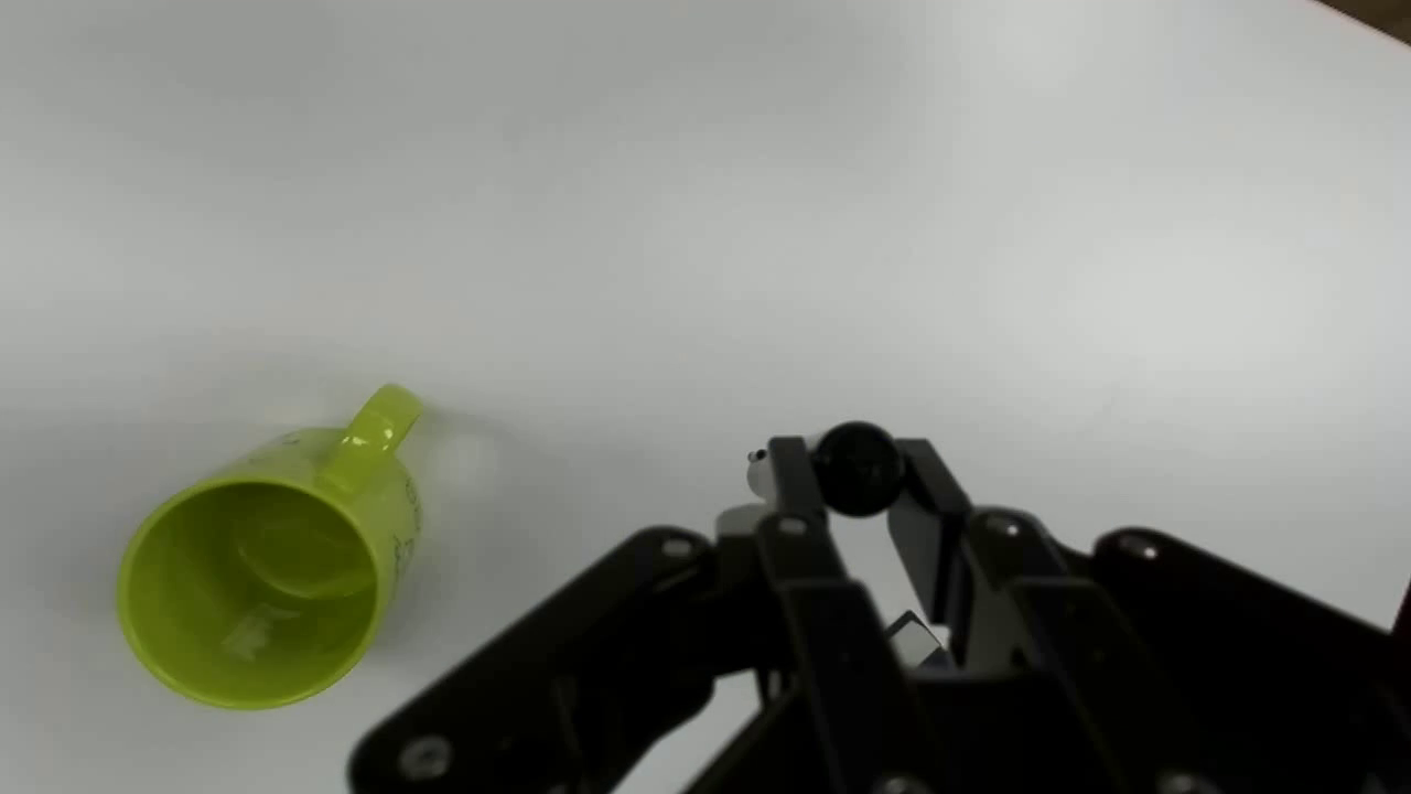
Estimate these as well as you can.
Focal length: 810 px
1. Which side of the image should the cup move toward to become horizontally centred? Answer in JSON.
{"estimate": "right"}
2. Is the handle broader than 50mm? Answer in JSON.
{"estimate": false}
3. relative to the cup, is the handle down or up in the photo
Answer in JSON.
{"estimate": "up"}
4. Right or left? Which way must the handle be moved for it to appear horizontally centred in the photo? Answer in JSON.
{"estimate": "right"}
